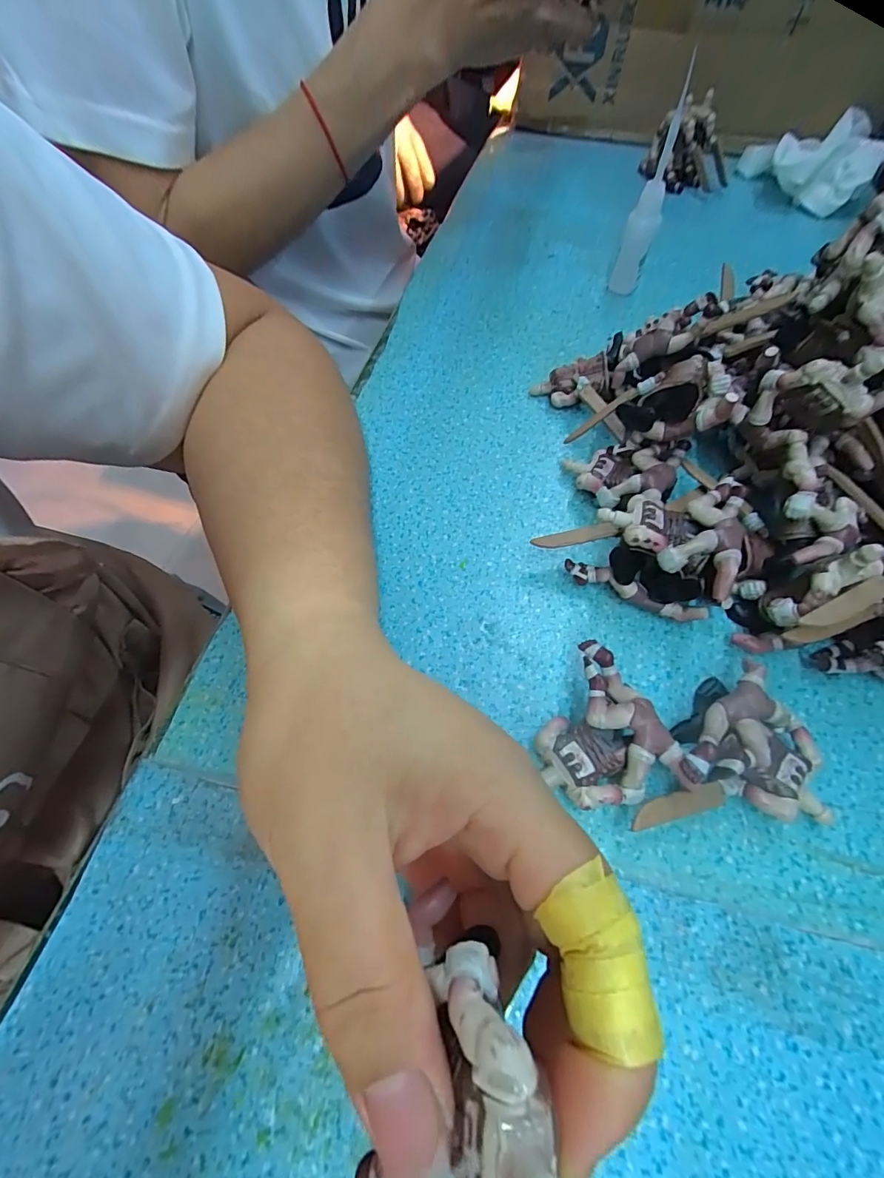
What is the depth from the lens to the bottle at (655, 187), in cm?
31.2
